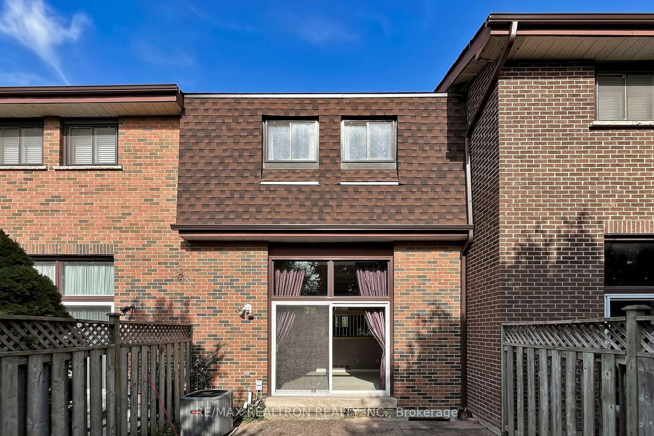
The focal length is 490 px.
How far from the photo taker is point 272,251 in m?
8.94

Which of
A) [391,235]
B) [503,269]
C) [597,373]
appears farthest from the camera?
[391,235]

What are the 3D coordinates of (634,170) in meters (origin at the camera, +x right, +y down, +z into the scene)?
(4.57, -0.71, 7.30)

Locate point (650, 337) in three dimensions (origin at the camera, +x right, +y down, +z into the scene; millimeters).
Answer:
(2666, 985, 4051)

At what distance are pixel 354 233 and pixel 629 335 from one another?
15.8ft

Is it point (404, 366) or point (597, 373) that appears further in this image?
point (404, 366)

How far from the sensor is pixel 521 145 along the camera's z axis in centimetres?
742

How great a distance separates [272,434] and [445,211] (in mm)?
4612

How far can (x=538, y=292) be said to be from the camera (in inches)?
283

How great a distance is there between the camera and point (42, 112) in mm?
8922

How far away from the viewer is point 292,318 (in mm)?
8789

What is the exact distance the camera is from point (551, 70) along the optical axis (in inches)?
298

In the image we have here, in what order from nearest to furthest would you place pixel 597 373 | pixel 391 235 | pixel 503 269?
pixel 597 373 < pixel 503 269 < pixel 391 235

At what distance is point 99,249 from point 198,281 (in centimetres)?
188

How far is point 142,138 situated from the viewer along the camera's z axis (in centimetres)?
907

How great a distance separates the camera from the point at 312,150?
9.16m

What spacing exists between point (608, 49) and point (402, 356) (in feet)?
19.2

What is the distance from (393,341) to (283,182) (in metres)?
3.45

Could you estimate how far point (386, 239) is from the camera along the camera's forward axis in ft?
28.2

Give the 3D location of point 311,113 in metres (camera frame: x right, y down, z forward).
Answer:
(-0.28, -1.94, 9.12)

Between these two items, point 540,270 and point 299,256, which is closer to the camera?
point 540,270

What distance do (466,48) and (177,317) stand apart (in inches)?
263

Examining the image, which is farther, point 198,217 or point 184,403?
point 198,217
